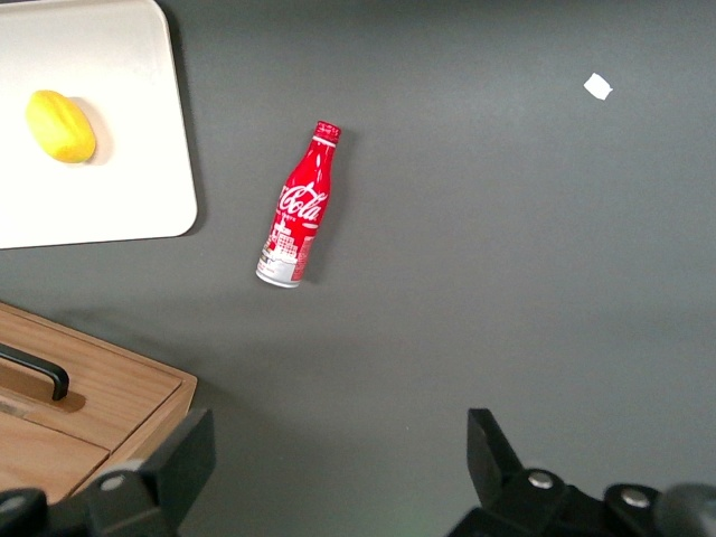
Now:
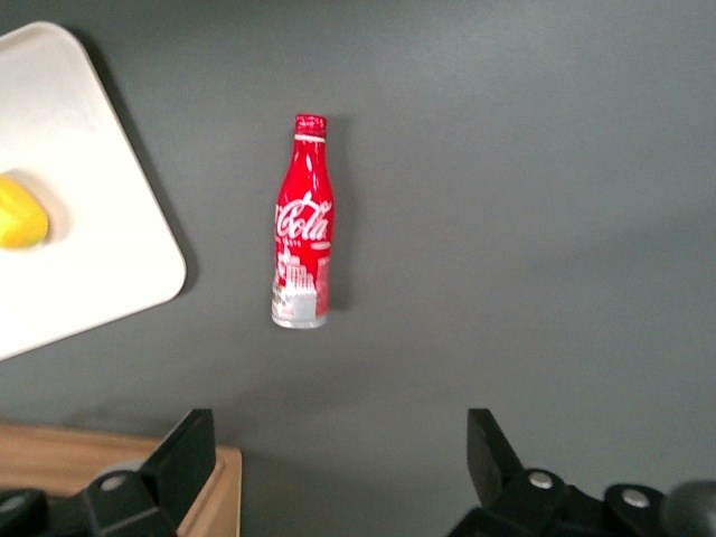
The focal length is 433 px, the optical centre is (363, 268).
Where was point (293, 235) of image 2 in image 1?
[291, 211]
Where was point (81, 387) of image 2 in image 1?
[78, 289]
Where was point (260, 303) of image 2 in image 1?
[249, 258]
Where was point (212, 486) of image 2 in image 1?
[169, 394]
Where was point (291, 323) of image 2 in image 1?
[270, 280]
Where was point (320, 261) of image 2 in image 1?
[306, 237]
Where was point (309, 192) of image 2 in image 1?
[312, 182]
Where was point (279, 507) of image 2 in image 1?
[216, 432]
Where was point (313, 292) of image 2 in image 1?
[294, 260]
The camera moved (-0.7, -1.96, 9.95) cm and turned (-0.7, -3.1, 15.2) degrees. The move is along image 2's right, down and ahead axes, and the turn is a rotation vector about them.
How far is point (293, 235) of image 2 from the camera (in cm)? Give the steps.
Same point in image 1: (291, 211)
Lens distortion: small
Corrected for the turn = (291, 211) rotated by (0.7, 3.1, -15.2) degrees = (302, 224)
Parallax in y = 224 − 235 = -11 px
Pixels from centre = 224 − 268 = -44 px
Depth = (focal length × move down − pixels from centre × move ahead) ÷ parallax = (433 × (-1.96) − (-44) × 9.95) ÷ (-11) = (-848.68 − (-437.8)) ÷ (-11) = -410.88 ÷ (-11) = 37.4 cm
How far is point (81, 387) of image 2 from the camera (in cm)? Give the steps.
Same point in image 1: (78, 289)
Lens distortion: small
Corrected for the turn = (78, 289) rotated by (0.7, 3.1, -15.2) degrees = (125, 352)
Parallax in x = 125 − 81 = 44 px
Pixels from centre = 125 − 363 = -238 px
Depth = (focal length × move right − pixels from centre × move ahead) ÷ parallax = (433 × (-0.7) − (-238) × 9.95) ÷ 44 = (-303.1 − (-2368.1)) ÷ 44 = 2065 ÷ 44 = 46.9 cm
